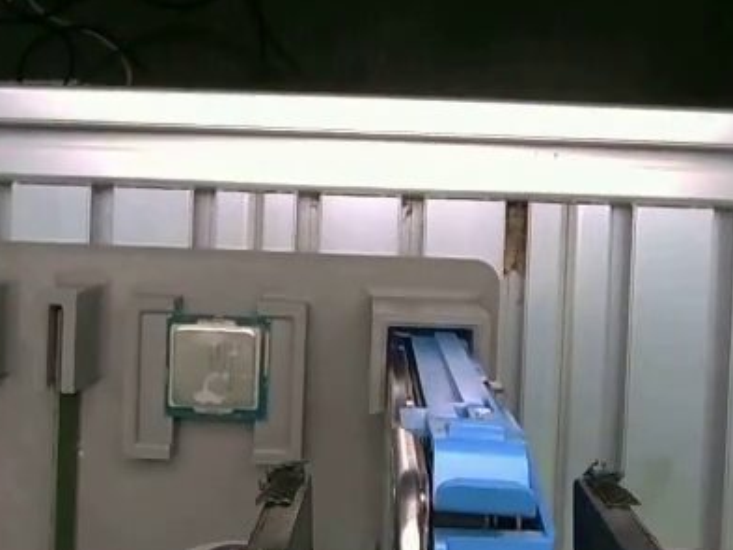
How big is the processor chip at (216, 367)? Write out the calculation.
Physical size ≈ 3.5 cm
Edges: (215, 416), (218, 319)
Apparent size = √((218 − 215)² + (416 − 319)²) = 97 px
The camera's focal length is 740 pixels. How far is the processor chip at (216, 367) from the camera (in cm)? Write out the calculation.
Depth = focal length × physical size / apparent size = 740 × 3.5 / 97 = 26.7 cm
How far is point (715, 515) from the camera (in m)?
0.282
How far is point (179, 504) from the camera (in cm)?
27.5
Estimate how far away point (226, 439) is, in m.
0.274
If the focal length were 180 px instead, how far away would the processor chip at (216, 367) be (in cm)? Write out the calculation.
Depth = focal length × physical size / apparent size = 180 × 3.5 / 97 = 6.5 cm
